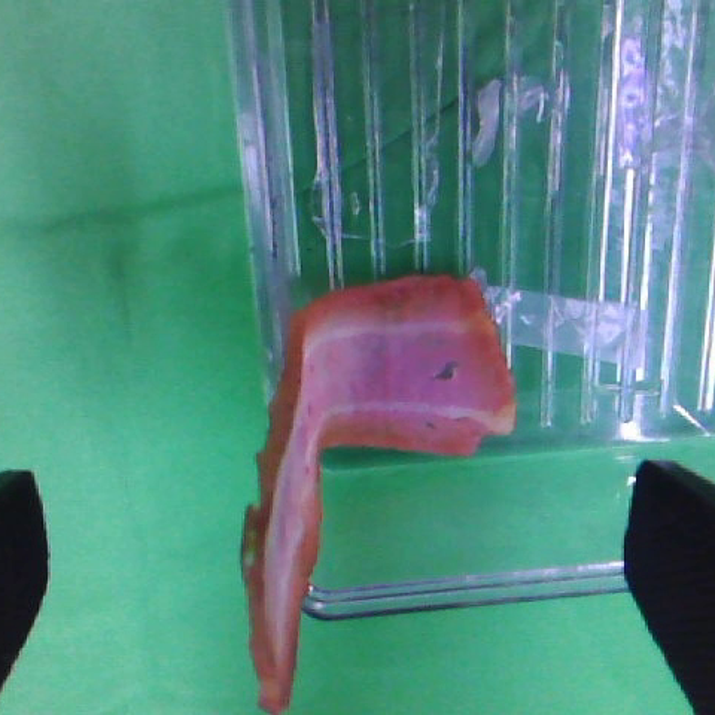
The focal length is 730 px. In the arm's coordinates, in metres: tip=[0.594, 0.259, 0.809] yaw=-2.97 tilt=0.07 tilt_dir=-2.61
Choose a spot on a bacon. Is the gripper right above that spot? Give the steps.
Bacon: at (395, 365)
Going straight down, the gripper lands at: (315, 373)
Gap right in the picture: about 0.021 m
Gap up in the picture: about -0.002 m
Picture right, in the arm's axes = (cos(yaw), sin(yaw)) = (cos(-2.97), sin(-2.97)) = (-0.985, -0.171)
Picture up, in the arm's axes = (-sin(yaw), cos(yaw)) = (0.171, -0.985)
Move = gap right * picture right + gap up * picture up = 0.021 * (-0.985, -0.171) + (-0.002) * (0.171, -0.985) = (-0.021, -0.002) m
Goal = tip + move = (0.594, 0.259) + (-0.021, -0.002) = (0.573, 0.257) m
Distance to move = sqrt((-0.021)^2 + (-0.002)^2) = 0.021 m
Lined up (within 0.02 m)? 0.021 >= 0.02, so no
